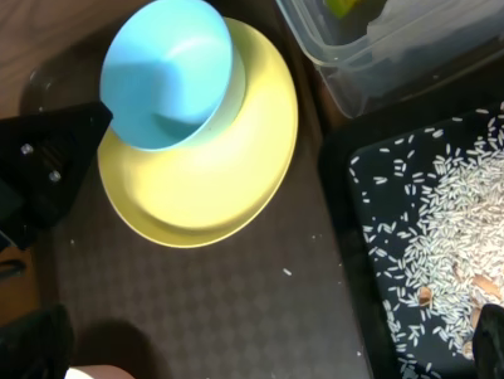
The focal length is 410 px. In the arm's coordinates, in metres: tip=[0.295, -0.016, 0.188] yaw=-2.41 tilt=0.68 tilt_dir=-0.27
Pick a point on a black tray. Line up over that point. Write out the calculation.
Black tray: pixel (470, 95)
Spot straight below the gripper: (384, 277)
Offset right in the picture ~ 0.058 m
Offset up in the picture ~ 0.116 m
Picture right, in the arm's axes = (cos(yaw), sin(yaw)) = (cos(-2.41), sin(-2.41)) = (-0.744, -0.668)
Picture up, in the arm's axes = (-sin(yaw), cos(yaw)) = (0.668, -0.744)
Move = offset right * picture right + offset up * picture up = 0.058 * (-0.744, -0.668) + 0.116 * (0.668, -0.744) = (0.034, -0.125) m
Target = tip + move = (0.295, -0.016) + (0.034, -0.125) = (0.329, -0.141) m
Distance to move = sqrt(0.034**2 + (-0.125)**2) = 0.130 m
Lined up before moving (within 0.02 m)? 0.130 >= 0.02, so no
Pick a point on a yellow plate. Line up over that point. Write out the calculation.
Yellow plate: pixel (189, 193)
Spot straight below the gripper: (384, 277)
Offset right in the picture ~ -0.152 m
Offset up in the picture ~ 0.061 m
Picture right, in the arm's axes = (cos(yaw), sin(yaw)) = (cos(-2.41), sin(-2.41)) = (-0.744, -0.668)
Picture up, in the arm's axes = (-sin(yaw), cos(yaw)) = (0.668, -0.744)
Move = offset right * picture right + offset up * picture up = -0.152 * (-0.744, -0.668) + 0.061 * (0.668, -0.744) = (0.154, 0.056) m
Target = tip + move = (0.295, -0.016) + (0.154, 0.056) = (0.449, 0.040) m
Distance to move = sqrt(0.154**2 + 0.056**2) = 0.164 m
Lined up before moving (within 0.02 m)? 0.164 >= 0.02, so no
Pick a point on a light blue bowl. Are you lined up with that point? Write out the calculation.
Light blue bowl: pixel (172, 72)
Spot straight below the gripper: (384, 277)
Offset right in the picture ~ -0.170 m
Offset up in the picture ~ 0.166 m
Picture right, in the arm's axes = (cos(yaw), sin(yaw)) = (cos(-2.41), sin(-2.41)) = (-0.744, -0.668)
Picture up, in the arm's axes = (-sin(yaw), cos(yaw)) = (0.668, -0.744)
Move = offset right * picture right + offset up * picture up = -0.170 * (-0.744, -0.668) + 0.166 * (0.668, -0.744) = (0.237, -0.010) m
Target = tip + move = (0.295, -0.016) + (0.237, -0.010) = (0.532, -0.026) m
Distance to move = sqrt(0.237**2 + (-0.010)**2) = 0.237 m
Lined up (within 0.02 m)? 0.237 >= 0.02, so no
